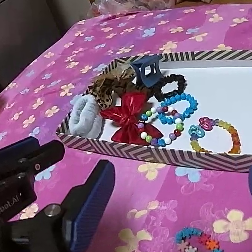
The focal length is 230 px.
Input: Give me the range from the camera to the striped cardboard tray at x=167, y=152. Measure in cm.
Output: 26.4
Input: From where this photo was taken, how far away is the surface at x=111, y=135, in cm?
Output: 37.3
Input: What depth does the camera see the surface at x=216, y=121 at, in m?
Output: 0.299
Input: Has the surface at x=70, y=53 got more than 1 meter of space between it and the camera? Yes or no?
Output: no
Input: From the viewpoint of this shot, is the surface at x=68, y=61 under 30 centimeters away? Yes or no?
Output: no
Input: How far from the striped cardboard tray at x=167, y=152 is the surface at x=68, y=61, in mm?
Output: 569
